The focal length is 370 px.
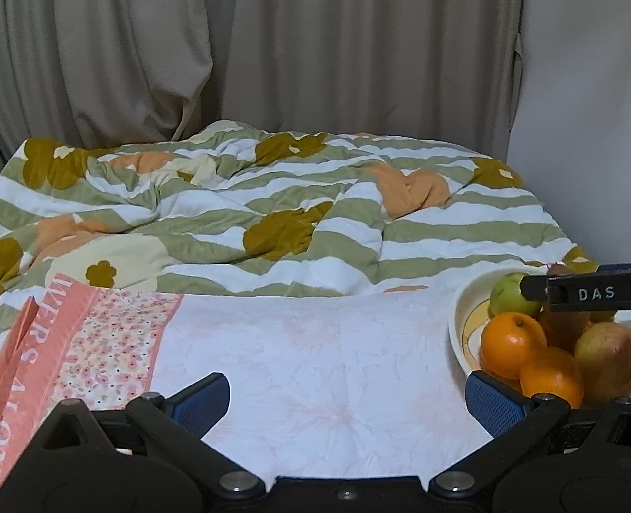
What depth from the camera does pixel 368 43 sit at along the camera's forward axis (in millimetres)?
1133

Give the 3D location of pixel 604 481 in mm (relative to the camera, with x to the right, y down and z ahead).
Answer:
(54, 41, 43)

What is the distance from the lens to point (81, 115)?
1.096 meters

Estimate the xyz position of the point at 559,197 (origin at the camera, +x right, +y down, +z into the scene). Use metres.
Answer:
(0.764, -0.208, 0.966)

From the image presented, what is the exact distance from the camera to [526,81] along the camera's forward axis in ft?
3.464

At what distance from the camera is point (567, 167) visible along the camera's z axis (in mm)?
913

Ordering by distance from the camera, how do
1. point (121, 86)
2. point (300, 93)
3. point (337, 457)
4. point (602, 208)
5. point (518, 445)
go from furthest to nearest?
point (300, 93)
point (121, 86)
point (602, 208)
point (337, 457)
point (518, 445)

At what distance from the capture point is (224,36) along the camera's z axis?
108.4 centimetres

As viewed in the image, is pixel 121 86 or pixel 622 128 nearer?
pixel 622 128

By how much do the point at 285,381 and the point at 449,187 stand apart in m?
0.785

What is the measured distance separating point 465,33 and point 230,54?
33.45 inches

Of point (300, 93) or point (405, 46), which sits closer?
point (405, 46)

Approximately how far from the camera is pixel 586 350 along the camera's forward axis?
0.229 meters

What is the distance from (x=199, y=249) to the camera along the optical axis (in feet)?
2.329

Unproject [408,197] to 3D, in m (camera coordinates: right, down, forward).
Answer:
(0.222, -0.145, 0.856)

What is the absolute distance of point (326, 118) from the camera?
134.3 cm

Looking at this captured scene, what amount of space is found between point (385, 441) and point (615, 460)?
0.216 meters

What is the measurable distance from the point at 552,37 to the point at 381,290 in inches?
41.14

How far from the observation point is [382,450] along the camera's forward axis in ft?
0.772

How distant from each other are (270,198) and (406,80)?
2.555 feet

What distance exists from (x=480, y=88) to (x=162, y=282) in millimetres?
1311

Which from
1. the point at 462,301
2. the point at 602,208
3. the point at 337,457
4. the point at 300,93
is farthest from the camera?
the point at 300,93

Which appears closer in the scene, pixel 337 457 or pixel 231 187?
pixel 337 457
